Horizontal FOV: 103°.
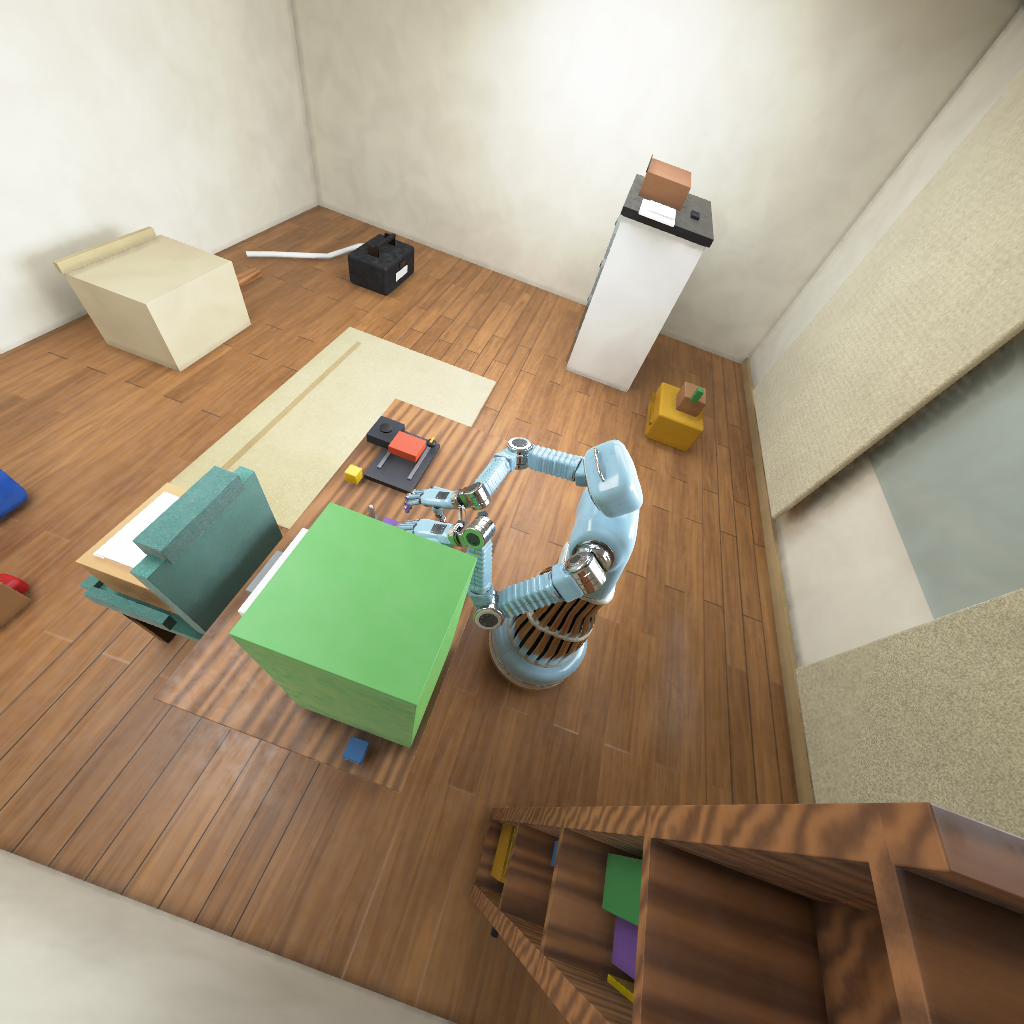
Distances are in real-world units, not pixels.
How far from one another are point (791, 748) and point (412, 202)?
5573 mm

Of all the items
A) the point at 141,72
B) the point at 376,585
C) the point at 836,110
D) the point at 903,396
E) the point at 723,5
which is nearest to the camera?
the point at 376,585

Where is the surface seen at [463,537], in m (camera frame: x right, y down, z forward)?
(-0.127, 0.067, 1.063)

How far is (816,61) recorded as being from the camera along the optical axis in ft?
9.441

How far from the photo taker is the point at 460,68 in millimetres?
3416

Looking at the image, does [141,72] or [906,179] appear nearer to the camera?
[141,72]

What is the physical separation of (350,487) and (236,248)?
364.8 cm

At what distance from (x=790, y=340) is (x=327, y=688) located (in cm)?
459.2

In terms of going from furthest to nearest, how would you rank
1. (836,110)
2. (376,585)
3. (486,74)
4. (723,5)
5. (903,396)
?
(486,74), (836,110), (723,5), (903,396), (376,585)

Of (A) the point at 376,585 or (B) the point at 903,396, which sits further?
(B) the point at 903,396

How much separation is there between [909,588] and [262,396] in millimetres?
3792

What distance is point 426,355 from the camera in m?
3.384

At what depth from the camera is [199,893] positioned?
1381 millimetres

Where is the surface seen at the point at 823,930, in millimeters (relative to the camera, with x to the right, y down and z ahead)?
(430, 577, 559)

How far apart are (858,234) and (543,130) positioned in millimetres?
2783

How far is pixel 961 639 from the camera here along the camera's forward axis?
1.463 meters

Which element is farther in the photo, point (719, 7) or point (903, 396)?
point (719, 7)

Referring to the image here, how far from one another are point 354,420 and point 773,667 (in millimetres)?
3052

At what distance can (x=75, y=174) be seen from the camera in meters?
2.504

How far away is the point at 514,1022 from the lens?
4.482 ft

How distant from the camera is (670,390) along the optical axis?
3.403 metres

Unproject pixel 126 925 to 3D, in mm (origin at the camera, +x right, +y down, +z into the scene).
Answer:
(-1111, 1192, 1169)

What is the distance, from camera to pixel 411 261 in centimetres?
396.0
